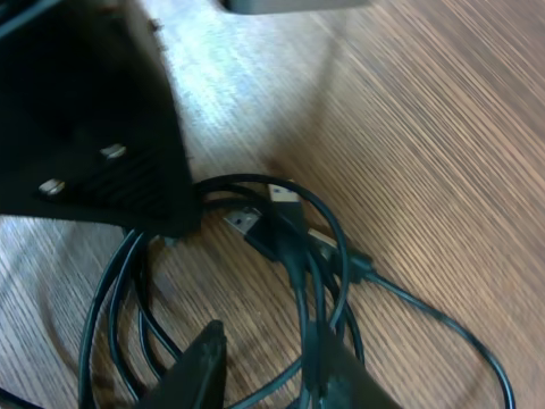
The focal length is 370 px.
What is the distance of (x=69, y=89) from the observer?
2.49 inches

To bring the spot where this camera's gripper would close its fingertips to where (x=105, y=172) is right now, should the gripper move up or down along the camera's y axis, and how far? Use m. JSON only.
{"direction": "up", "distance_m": 0.044}

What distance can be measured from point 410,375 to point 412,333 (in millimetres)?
17

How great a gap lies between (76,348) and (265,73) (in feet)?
0.495

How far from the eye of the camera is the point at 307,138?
17.4 centimetres

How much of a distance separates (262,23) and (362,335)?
0.157 metres

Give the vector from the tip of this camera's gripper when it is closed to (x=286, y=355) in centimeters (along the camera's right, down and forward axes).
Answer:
(0.7, 2.8, 5.8)

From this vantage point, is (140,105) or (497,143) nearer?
(140,105)

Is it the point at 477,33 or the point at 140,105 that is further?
the point at 477,33

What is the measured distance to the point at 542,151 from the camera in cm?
17.1

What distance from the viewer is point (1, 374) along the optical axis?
153 mm

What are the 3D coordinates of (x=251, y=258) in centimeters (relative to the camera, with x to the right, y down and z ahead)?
(-0.9, 2.4, 16.2)

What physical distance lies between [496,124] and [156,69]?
0.536 ft

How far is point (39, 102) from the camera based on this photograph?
6.3 centimetres

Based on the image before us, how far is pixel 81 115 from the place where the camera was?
6.8 cm

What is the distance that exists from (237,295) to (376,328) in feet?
0.197

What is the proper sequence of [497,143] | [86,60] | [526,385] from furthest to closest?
[497,143] → [526,385] → [86,60]

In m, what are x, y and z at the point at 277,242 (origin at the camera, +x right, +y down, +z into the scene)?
(0.002, 0.016, 0.157)

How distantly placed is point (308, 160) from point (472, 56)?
0.099 metres

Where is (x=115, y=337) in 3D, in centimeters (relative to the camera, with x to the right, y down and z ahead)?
(-6.6, 5.6, 15.3)

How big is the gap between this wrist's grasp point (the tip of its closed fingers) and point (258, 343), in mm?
64

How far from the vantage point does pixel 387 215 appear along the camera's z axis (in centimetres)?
16.5

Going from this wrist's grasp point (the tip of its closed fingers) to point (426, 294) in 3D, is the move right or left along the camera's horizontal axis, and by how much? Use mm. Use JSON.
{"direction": "right", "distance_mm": 67}

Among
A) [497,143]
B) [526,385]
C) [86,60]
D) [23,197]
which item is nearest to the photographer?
[86,60]

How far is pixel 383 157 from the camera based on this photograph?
0.171 m

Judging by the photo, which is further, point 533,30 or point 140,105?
point 533,30

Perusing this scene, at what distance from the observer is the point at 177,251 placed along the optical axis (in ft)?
0.535
